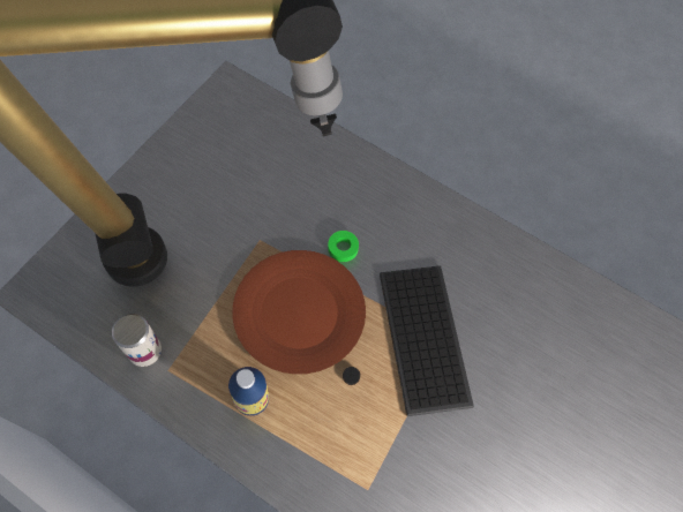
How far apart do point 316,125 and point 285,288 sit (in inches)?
15.01

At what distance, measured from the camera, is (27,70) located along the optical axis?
2.421 meters

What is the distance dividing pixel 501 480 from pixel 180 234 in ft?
2.653

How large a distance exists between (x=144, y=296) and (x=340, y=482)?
0.538 m

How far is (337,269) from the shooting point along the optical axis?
132.7cm

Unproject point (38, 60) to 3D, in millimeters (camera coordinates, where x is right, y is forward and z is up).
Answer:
(-1159, 2446, 748)

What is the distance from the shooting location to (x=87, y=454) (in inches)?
71.36

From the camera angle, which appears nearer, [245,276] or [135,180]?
[245,276]

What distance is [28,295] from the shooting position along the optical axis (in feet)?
4.200

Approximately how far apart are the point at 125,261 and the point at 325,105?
19.47 inches

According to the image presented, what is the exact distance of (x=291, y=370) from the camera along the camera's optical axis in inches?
48.15

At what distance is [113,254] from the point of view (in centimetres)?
118.1

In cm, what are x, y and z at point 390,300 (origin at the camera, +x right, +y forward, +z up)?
(9.9, 130.2, -9.0)

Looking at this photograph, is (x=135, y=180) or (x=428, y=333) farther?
(x=135, y=180)

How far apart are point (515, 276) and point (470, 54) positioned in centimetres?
147.5

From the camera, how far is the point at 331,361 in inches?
48.68

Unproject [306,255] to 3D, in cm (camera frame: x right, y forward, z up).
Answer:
(-7.4, 133.7, 0.1)

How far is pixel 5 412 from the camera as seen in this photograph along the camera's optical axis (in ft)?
6.079

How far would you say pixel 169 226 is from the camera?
1368 millimetres

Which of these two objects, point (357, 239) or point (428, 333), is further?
point (357, 239)

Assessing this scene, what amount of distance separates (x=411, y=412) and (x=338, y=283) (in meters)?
0.299
